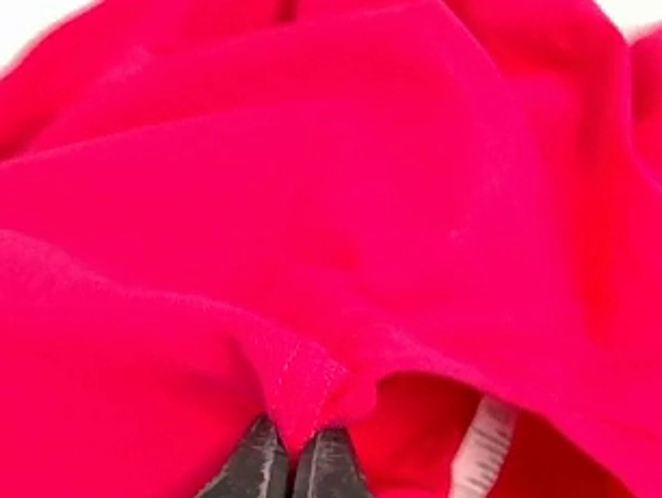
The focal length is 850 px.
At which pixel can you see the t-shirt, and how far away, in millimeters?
(308, 226), 251 millimeters

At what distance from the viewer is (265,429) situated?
0.133m

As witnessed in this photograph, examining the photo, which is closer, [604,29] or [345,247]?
[345,247]

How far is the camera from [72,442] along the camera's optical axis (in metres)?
0.199

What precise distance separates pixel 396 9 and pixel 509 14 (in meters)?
0.056

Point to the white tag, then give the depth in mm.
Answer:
(477, 464), 260 mm

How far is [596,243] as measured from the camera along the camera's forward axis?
0.283 metres

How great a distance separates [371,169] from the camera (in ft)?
0.855

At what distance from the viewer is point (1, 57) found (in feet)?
0.903

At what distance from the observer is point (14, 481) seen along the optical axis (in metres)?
0.200

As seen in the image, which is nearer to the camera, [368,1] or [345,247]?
[345,247]

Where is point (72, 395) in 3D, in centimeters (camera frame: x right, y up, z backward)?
(-6.1, -3.5, -19.9)

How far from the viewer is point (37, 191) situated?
233 millimetres

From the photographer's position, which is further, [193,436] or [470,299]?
[470,299]

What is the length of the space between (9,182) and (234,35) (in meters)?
0.101

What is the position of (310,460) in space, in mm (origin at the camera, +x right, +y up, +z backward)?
(-3, -30, -117)

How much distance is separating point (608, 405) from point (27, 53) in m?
0.209

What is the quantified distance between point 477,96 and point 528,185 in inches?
1.31

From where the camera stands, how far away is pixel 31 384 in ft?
0.657
